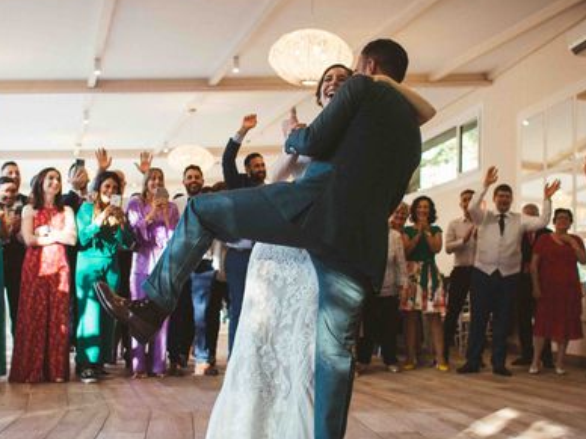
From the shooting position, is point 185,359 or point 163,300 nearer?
point 163,300

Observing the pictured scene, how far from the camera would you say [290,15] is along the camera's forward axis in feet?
27.2

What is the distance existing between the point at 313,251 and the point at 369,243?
0.16m

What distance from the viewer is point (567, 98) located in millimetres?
8467

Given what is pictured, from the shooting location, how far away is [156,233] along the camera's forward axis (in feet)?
18.6

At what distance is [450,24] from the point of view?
8620 millimetres

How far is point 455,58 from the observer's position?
9832 millimetres

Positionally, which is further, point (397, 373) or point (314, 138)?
point (397, 373)

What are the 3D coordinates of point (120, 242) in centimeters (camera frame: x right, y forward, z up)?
(-118, 529, -15)

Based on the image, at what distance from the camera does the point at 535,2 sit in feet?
25.8

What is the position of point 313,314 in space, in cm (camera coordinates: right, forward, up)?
(6, 248, -30)

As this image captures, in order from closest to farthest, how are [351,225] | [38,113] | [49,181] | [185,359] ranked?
[351,225]
[49,181]
[185,359]
[38,113]

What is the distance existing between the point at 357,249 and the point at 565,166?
671cm

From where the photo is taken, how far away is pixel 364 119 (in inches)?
87.0

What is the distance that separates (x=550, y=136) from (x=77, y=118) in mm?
7969

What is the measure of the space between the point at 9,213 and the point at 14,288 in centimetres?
61

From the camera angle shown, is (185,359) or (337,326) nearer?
(337,326)

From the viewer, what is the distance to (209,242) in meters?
2.27

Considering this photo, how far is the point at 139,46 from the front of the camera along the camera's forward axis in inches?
364

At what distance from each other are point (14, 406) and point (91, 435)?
95cm

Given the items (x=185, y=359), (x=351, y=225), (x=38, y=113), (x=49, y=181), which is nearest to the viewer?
(x=351, y=225)

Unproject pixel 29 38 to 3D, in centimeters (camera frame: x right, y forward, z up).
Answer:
(-304, 890, 209)

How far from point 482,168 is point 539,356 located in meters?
4.58
